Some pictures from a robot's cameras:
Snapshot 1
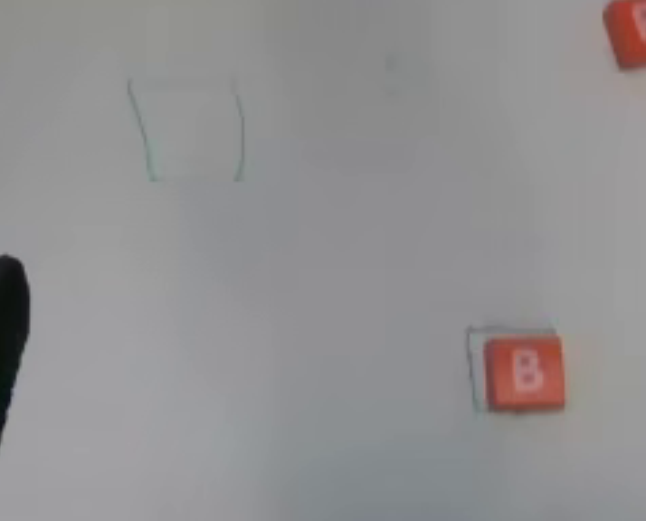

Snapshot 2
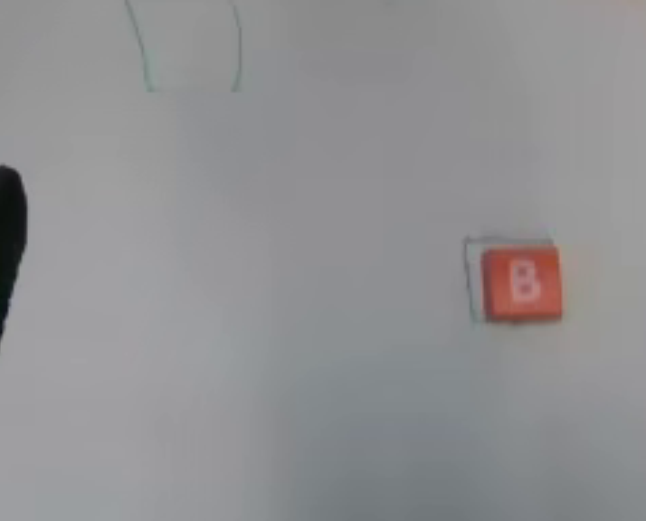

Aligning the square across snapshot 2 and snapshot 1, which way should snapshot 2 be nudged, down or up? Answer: down
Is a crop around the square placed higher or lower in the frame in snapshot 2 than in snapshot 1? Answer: higher
